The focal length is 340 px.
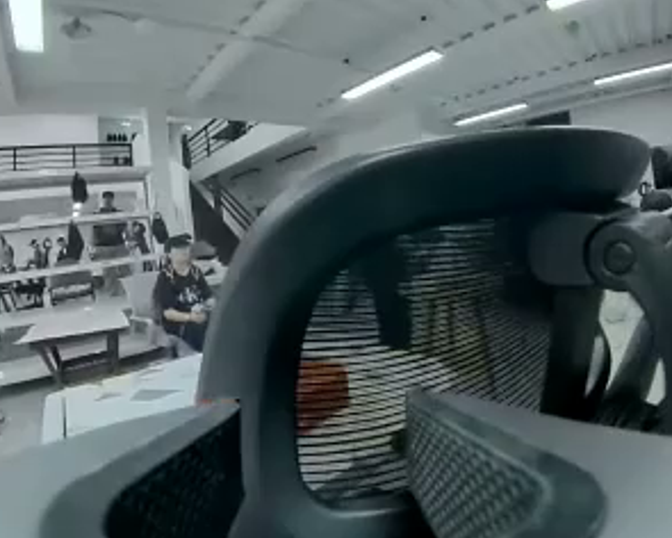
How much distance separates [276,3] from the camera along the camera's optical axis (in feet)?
6.582

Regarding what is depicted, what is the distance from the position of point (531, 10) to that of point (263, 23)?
248.2 centimetres

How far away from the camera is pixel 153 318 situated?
250.6cm

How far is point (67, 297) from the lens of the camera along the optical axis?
2.973 m

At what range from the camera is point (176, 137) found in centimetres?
475.4

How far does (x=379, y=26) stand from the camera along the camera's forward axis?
2.652m

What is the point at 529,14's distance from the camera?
8.040 feet

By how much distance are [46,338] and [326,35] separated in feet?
10.683

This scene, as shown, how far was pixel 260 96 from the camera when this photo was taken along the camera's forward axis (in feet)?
12.834

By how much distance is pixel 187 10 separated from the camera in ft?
6.537

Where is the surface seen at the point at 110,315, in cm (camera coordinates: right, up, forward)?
(-161.2, -37.8, 221.8)

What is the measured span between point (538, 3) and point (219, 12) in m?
2.784

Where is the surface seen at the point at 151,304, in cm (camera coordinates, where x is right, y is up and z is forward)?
(-146.8, -31.4, 256.4)

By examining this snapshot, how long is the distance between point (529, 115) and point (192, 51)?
180.34 inches

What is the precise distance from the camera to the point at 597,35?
109.97 inches

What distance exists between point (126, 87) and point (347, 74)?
2.491 meters

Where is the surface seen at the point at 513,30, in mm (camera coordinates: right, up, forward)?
(1818, 2299, 2738)

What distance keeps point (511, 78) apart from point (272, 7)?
3.559 m
